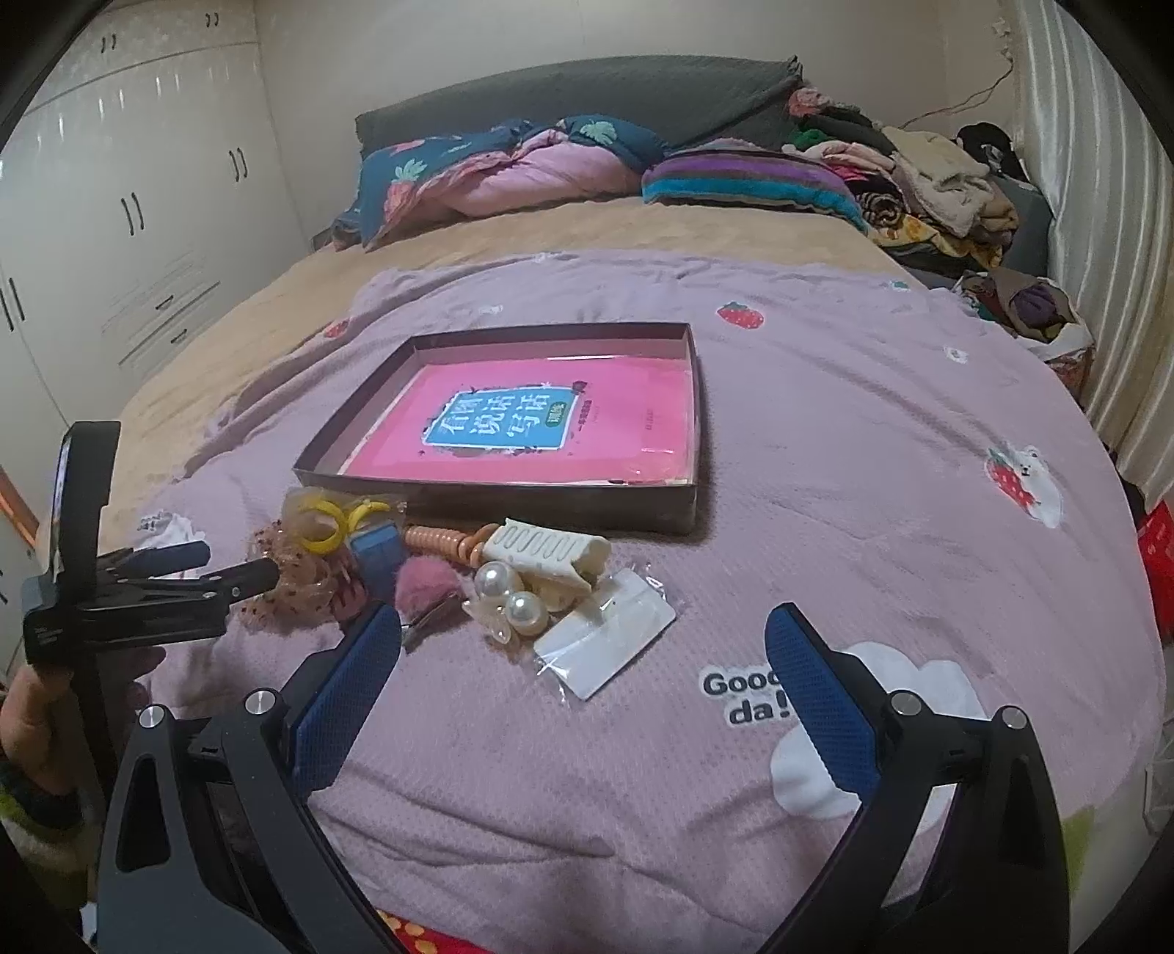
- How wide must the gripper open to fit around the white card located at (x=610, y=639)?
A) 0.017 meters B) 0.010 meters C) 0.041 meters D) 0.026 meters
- C
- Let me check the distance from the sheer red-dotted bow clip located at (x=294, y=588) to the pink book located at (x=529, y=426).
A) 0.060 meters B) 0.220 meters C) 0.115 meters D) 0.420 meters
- B
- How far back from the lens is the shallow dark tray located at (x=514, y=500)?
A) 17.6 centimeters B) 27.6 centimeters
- B
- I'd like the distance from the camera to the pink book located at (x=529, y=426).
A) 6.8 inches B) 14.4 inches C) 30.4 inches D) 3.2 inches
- B
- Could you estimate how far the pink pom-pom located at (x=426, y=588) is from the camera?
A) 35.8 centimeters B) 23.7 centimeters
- B
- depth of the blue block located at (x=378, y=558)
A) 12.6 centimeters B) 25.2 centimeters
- B
